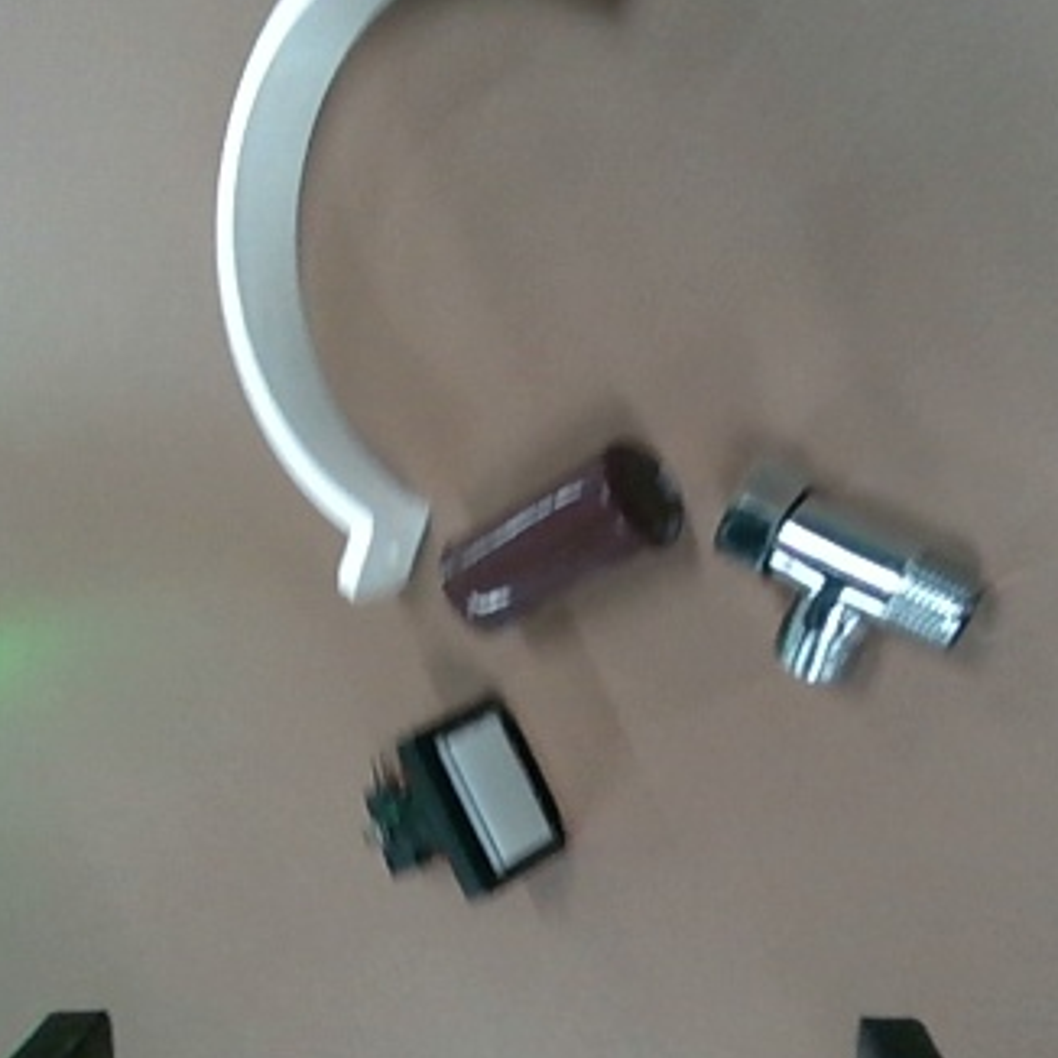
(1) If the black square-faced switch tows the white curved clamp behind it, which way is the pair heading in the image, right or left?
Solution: right
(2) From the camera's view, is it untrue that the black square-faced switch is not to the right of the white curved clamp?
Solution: yes
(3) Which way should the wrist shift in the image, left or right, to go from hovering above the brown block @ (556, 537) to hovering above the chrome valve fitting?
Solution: right
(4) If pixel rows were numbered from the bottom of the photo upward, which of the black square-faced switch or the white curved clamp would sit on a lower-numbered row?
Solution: the black square-faced switch
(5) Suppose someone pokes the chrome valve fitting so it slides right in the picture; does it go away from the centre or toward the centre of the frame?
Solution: away from the centre
